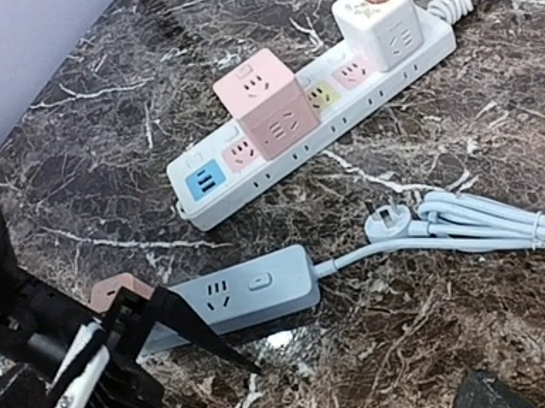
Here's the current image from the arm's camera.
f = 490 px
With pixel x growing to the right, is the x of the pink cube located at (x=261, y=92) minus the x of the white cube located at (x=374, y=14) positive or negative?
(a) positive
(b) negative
b

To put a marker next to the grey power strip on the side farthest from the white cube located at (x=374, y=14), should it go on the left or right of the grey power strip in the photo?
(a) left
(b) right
a

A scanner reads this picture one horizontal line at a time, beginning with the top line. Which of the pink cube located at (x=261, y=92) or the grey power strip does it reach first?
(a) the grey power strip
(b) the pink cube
b

